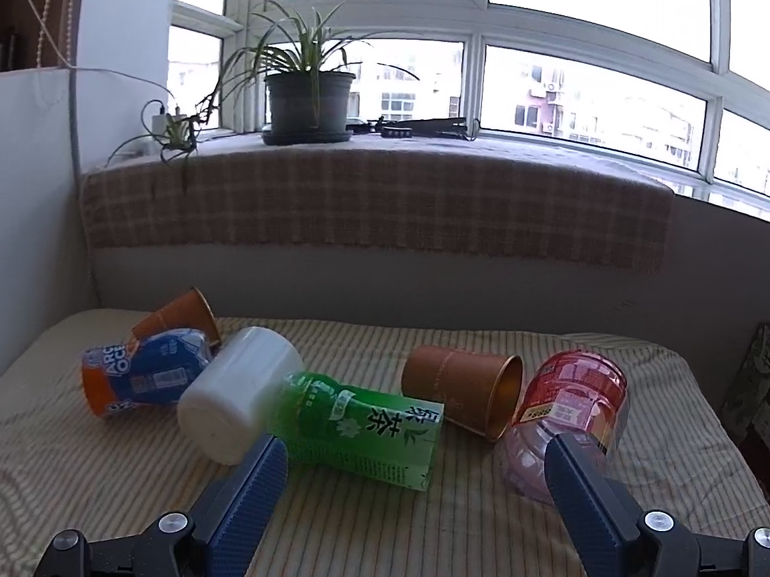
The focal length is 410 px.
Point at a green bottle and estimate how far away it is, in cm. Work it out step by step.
Position in the image: (377, 435)
Endpoints: (345, 469), (364, 388)
Span in the image = sqrt((364 - 345)^2 + (469 - 388)^2) = 83 px
True span ≈ 5.5 cm
Depth = focal length * true span / span in the image = 410 * 5.5 / 83 = 27.2 cm
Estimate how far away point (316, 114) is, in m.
0.530
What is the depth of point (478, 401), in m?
0.287
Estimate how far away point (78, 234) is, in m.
0.501
